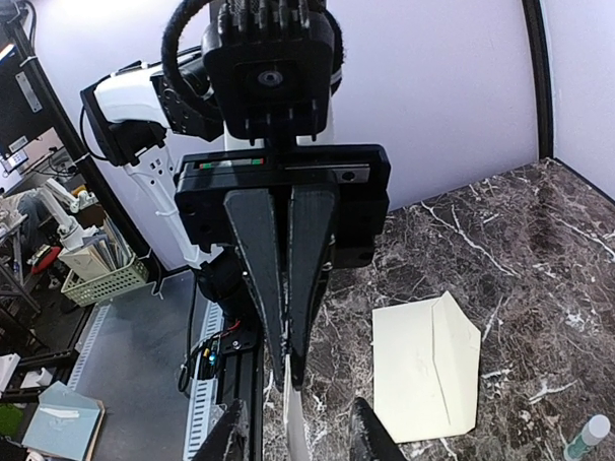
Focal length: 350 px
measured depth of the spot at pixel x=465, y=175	74.4 centimetres.
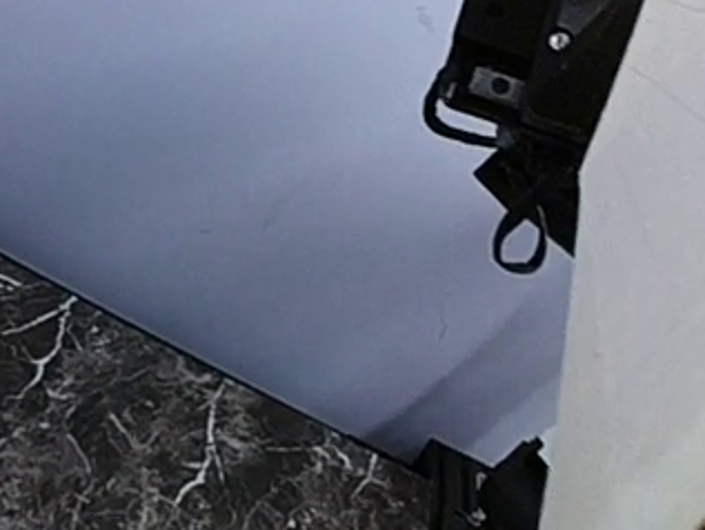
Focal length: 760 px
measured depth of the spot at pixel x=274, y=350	81.1 centimetres.
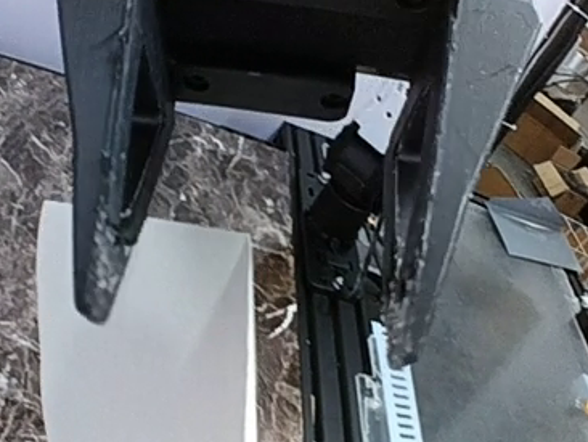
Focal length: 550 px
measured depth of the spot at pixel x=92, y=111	10.2 centimetres.
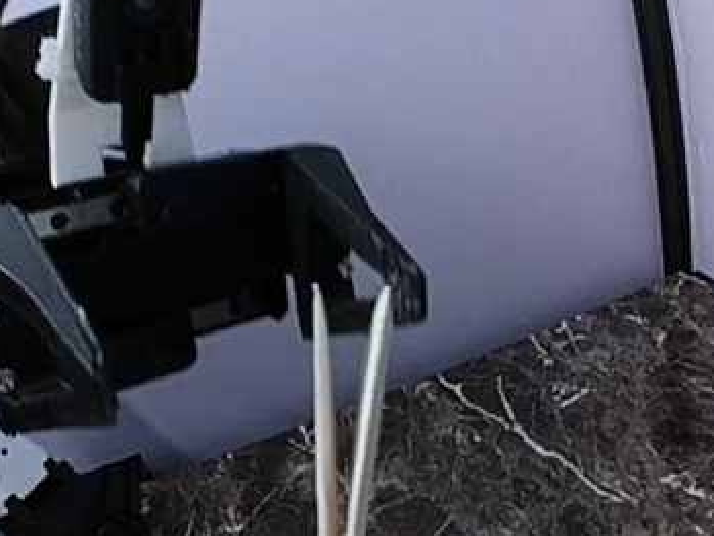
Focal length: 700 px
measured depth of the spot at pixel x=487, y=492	58.6 centimetres.
